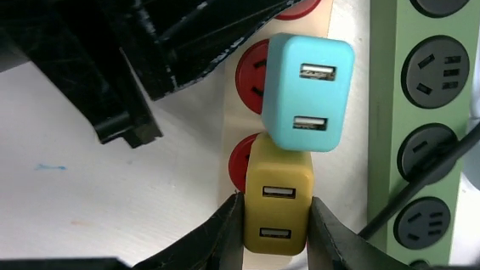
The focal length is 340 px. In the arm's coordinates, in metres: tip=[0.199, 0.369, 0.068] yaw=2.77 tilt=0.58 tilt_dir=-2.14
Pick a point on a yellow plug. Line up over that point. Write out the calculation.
Yellow plug: pixel (280, 175)
Spot straight below the gripper: (275, 204)
Gap right in the image ~ 0.000 m
Gap up in the image ~ 0.019 m
Image right, in the arm's axes = (cos(yaw), sin(yaw)) = (cos(2.77), sin(2.77)) = (-0.932, 0.363)
Image up, in the arm's axes = (-sin(yaw), cos(yaw)) = (-0.363, -0.932)
Move = gap right * image right + gap up * image up = 0.000 * (-0.932, 0.363) + 0.019 * (-0.363, -0.932) = (-0.007, -0.018) m
Target = tip + move = (0.199, 0.369) + (-0.007, -0.018) = (0.192, 0.351) m
Distance to move = sqrt((-0.007)**2 + (-0.018)**2) = 0.019 m
Already lined up (within 0.02 m)? 0.019 < 0.02, so yes
